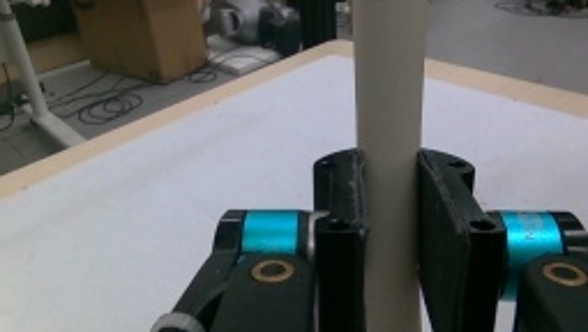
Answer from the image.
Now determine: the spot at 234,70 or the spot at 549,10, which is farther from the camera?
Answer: The spot at 549,10
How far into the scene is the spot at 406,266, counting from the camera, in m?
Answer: Roughly 0.09 m
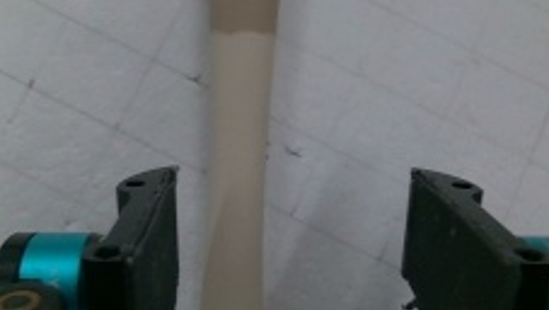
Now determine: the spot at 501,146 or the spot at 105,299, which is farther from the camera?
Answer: The spot at 501,146
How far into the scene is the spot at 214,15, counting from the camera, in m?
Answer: Roughly 0.13 m
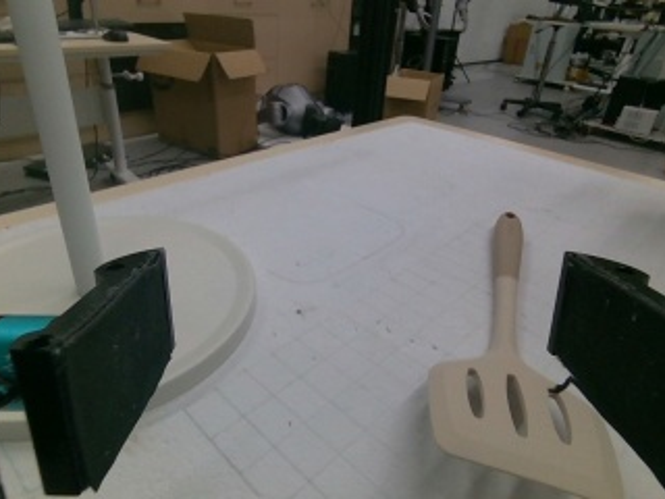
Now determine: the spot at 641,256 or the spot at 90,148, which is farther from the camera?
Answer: The spot at 90,148
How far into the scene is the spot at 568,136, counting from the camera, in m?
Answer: Roughly 3.13 m
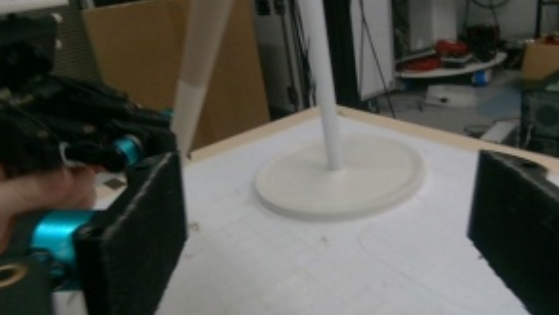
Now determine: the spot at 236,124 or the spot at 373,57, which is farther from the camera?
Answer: The spot at 373,57
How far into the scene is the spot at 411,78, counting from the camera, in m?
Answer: Roughly 2.93 m
